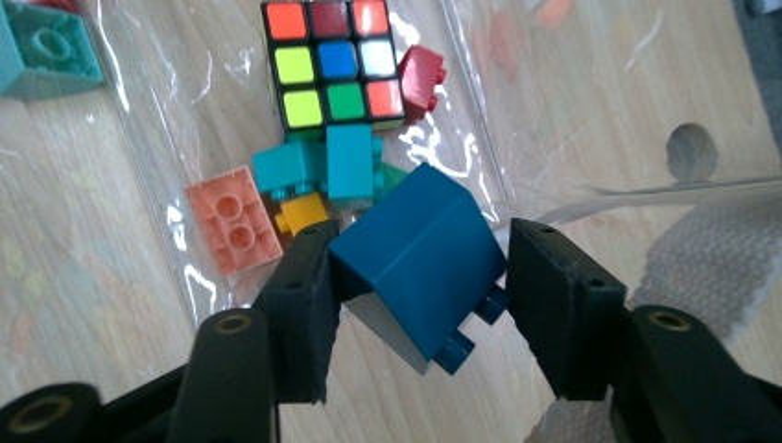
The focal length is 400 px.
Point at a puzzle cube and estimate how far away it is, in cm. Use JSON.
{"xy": [332, 65], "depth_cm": 17.1}
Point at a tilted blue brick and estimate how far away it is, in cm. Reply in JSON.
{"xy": [417, 255], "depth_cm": 7.3}
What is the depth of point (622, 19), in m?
0.284
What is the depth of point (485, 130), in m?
0.254
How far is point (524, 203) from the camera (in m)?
0.260
